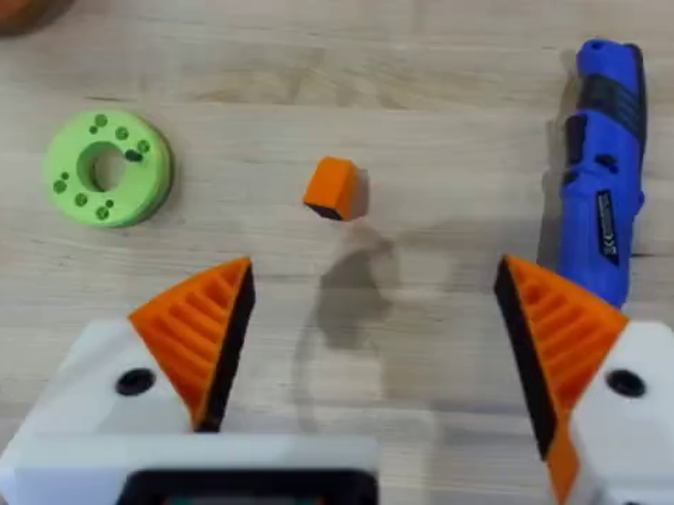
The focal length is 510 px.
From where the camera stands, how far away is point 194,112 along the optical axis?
1.328ft

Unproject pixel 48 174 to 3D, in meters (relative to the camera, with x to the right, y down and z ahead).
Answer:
(-0.213, -0.058, 0.393)

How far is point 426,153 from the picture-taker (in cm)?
38.6

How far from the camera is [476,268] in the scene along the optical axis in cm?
38.0

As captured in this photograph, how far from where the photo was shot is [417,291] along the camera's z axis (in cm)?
38.4

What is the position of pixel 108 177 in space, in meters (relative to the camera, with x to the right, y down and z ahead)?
(-0.176, -0.058, 0.408)

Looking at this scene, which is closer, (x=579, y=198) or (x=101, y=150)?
(x=579, y=198)

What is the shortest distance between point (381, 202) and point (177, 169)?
16.0cm

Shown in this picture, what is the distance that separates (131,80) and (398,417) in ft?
1.088

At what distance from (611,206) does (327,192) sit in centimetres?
18.8

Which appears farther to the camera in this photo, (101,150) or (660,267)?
(101,150)

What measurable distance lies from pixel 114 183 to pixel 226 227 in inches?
3.72

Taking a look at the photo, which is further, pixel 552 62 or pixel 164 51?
pixel 164 51

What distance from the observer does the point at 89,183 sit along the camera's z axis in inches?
15.80

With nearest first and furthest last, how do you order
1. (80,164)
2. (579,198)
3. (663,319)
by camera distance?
(579,198), (663,319), (80,164)

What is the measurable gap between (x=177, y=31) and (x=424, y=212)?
0.240 meters

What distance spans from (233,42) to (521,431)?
1.208 feet

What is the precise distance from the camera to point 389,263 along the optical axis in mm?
386

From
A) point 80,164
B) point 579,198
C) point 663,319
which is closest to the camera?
point 579,198

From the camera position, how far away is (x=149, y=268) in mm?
404

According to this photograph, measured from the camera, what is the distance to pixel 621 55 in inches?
13.37

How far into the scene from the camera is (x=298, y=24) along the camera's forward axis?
399 mm

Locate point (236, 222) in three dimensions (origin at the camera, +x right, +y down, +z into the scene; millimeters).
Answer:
(-76, -23, 399)
